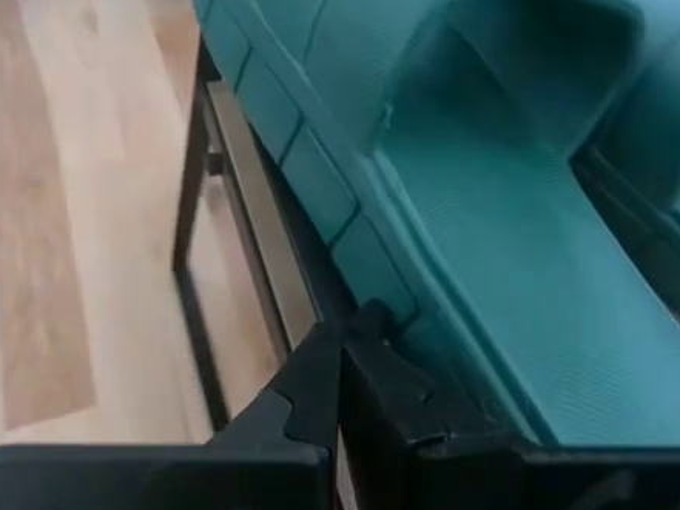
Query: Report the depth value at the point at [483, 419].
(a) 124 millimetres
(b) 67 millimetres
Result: (b) 67 millimetres
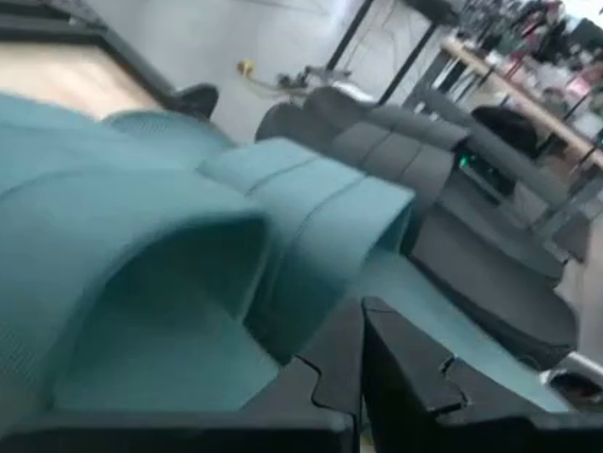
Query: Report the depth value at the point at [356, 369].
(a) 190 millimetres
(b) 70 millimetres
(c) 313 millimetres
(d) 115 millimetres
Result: (b) 70 millimetres
